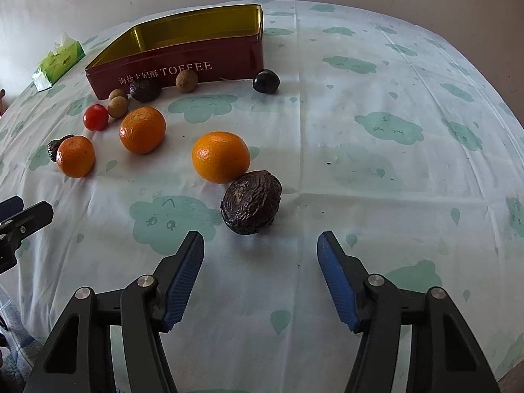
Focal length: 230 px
<question>If the photo is revealed on screen with a downward wipe, which of the dark cherry-like fruit at x=266, y=83 or the orange at x=221, y=158 shows up first?
Options: the orange | the dark cherry-like fruit</question>
<answer>the dark cherry-like fruit</answer>
<question>The red tomato at x=95, y=118 should sit in the middle of the final image. Trimming is not allowed, only adding canvas: which side, left or right?
Options: right | left</question>
<answer>left</answer>
<question>If the red tomato at x=95, y=118 were nudged slightly to the right from the camera's view, would the red tomato at x=95, y=118 and the orange at x=221, y=158 end up further apart or closer together?
Options: closer together | further apart</question>
<answer>closer together</answer>
